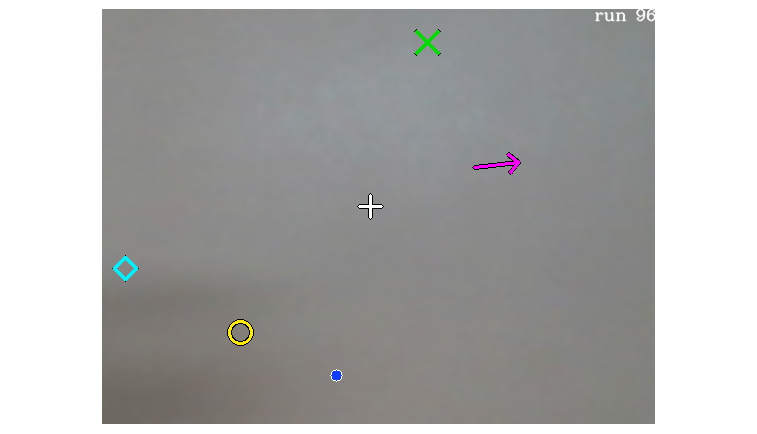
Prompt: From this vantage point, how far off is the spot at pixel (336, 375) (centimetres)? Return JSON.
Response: {"answer_cm": 63.7}

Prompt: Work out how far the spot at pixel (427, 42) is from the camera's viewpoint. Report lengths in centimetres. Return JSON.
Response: {"answer_cm": 63.4}

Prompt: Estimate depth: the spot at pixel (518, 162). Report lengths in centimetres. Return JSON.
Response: {"answer_cm": 65.2}

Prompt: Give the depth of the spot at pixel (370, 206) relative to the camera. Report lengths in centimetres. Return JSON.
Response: {"answer_cm": 63.5}

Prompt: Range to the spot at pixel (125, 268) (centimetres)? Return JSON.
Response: {"answer_cm": 60.3}

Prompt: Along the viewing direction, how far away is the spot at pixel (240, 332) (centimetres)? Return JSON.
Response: {"answer_cm": 62.2}

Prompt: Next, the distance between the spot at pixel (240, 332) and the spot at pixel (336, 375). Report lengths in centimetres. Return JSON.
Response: {"answer_cm": 9.3}

